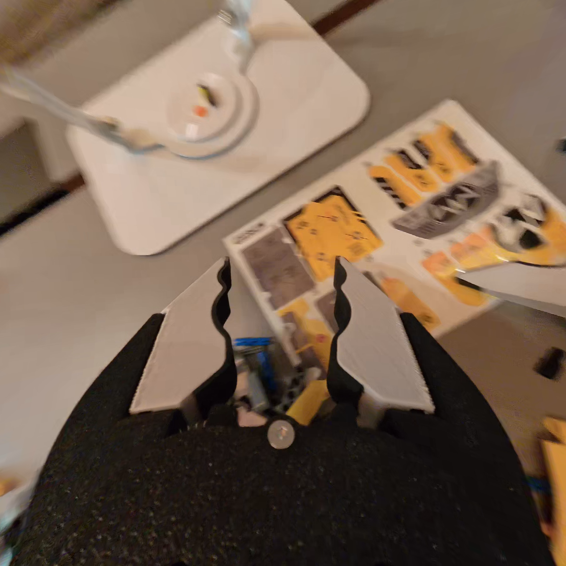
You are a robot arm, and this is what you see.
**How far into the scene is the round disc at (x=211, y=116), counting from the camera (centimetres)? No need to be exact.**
19

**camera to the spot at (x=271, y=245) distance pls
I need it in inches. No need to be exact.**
7

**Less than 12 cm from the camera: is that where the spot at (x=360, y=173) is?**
no

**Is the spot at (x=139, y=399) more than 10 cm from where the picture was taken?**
no

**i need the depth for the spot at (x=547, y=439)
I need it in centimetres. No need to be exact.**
12

